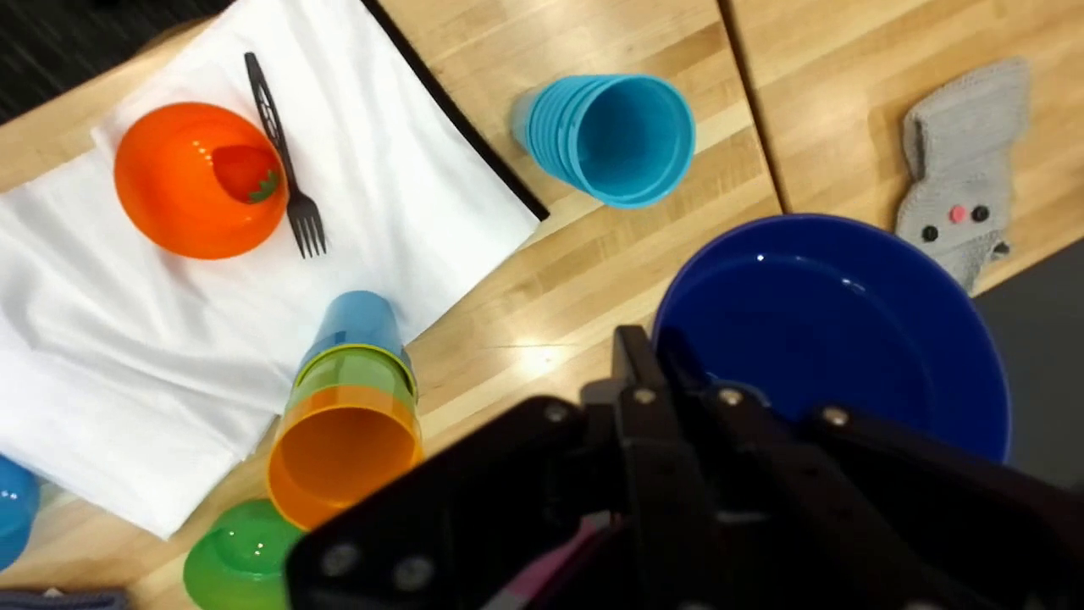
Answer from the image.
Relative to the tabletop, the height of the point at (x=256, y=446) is 0.9 in.
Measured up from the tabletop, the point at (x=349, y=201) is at 0.0 in.
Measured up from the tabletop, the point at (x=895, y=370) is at 16.3 in.
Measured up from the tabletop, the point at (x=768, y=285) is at 15.4 in.
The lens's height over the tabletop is 22.2 in.
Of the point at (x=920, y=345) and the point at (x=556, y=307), the point at (x=556, y=307) is lower.
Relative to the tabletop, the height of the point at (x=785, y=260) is 15.3 in.
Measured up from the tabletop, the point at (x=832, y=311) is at 15.7 in.
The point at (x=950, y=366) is 16.7 in above the tabletop.
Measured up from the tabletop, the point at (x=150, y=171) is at 0.7 in.
